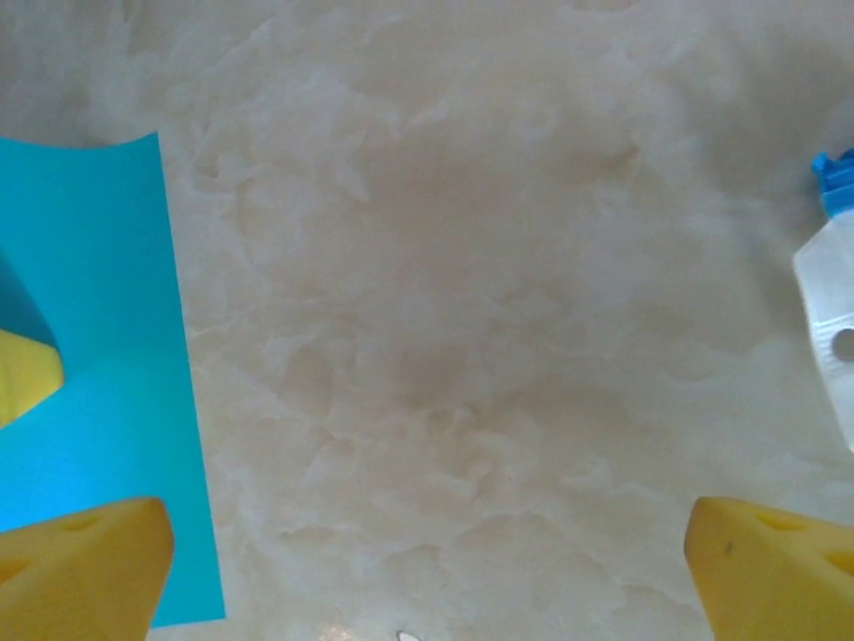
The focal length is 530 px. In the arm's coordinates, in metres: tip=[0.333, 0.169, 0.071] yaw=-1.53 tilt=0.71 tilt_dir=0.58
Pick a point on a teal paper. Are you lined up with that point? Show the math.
Teal paper: at (87, 259)
Where the gripper would land, going straight down: (517, 478)
Offset right in the image ≈ -0.188 m
Offset up in the image ≈ 0.084 m
Image right, in the arm's axes = (cos(yaw), sin(yaw)) = (cos(-1.53), sin(-1.53)) = (0.041, -0.999)
Image up, in the arm's axes = (-sin(yaw), cos(yaw)) = (0.999, 0.041)
Move = offset right × image right + offset up × image up = -0.188 × (0.041, -0.999) + 0.084 × (0.999, 0.041) = (0.076, 0.191) m
New position = tip + move = (0.333, 0.169) + (0.076, 0.191) = (0.409, 0.360) m
Distance to move = √(0.076² + 0.191²) = 0.206 m
Lined up (within 0.02 m)? 0.206 ≥ 0.02, so no
